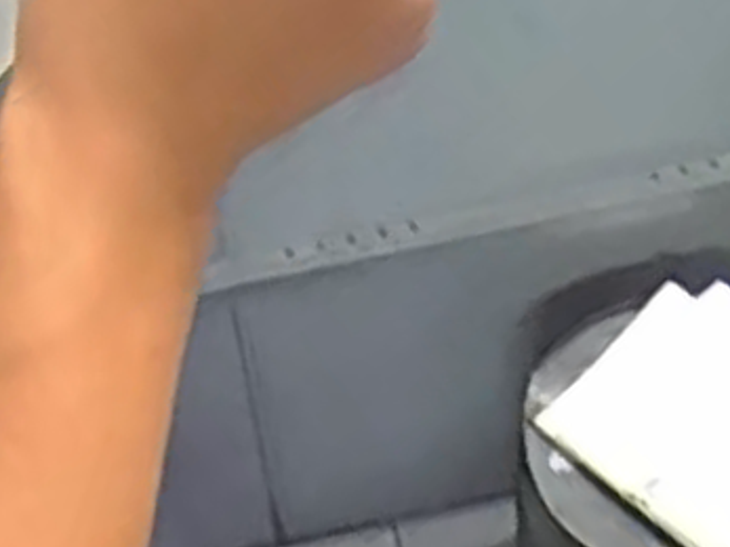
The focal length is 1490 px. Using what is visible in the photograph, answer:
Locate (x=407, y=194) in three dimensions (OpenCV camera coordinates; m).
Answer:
(0.032, -0.060, 1.134)

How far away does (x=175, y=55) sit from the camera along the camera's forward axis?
32.1 cm

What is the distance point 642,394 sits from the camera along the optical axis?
113.9 cm

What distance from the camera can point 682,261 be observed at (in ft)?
4.105

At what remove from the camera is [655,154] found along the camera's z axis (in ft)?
3.780

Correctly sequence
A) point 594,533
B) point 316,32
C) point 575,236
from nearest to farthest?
point 316,32 → point 594,533 → point 575,236

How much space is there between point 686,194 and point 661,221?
1.29 inches

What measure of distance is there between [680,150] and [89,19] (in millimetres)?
884

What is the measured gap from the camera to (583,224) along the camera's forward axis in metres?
1.188

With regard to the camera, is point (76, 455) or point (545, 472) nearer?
point (76, 455)

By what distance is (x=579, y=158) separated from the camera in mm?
1143

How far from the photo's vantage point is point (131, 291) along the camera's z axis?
0.335m

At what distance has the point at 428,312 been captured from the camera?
1.221 meters

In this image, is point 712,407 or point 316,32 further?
point 712,407

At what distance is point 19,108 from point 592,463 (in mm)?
836

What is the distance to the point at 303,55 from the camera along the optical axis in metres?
0.327

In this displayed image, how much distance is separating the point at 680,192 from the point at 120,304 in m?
0.914

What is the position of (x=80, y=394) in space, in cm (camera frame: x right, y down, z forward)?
(-6.2, 2.7, 32.9)

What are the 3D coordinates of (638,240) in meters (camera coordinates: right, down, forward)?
(0.225, -0.027, 1.227)

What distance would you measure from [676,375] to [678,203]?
0.480ft

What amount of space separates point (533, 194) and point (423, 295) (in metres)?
0.122

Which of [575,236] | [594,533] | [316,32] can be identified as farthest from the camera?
[575,236]

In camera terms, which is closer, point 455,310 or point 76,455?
point 76,455
